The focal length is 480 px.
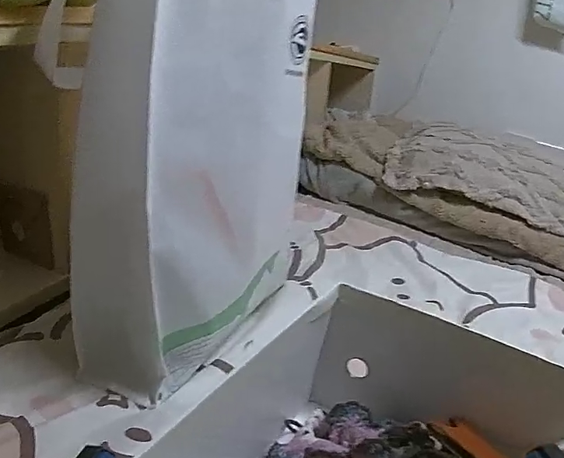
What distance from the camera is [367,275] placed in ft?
2.11

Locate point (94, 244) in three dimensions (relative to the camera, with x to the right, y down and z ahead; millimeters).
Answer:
(-135, 7, 327)

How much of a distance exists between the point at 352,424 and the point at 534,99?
1123 millimetres

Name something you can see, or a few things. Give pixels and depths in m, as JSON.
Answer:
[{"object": "white open box", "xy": [244, 403], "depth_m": 0.256}, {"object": "tall white tote bag", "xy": [190, 146], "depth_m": 0.324}]

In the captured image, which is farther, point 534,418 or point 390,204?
point 390,204

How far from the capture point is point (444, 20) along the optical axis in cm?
116.9

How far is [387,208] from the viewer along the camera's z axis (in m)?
0.90

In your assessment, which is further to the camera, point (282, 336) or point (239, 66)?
point (239, 66)

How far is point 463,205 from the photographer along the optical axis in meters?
0.83

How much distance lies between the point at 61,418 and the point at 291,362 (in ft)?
0.59

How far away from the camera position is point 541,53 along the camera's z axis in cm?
107.1

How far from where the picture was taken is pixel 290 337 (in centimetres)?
29.6

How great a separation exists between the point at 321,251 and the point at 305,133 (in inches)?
14.68

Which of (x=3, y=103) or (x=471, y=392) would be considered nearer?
(x=471, y=392)

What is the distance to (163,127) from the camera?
0.30 metres

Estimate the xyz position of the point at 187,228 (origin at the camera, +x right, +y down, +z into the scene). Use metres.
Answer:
(-0.068, -0.002, 0.341)

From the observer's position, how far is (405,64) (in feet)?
4.12

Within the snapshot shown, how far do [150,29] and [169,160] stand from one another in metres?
0.09
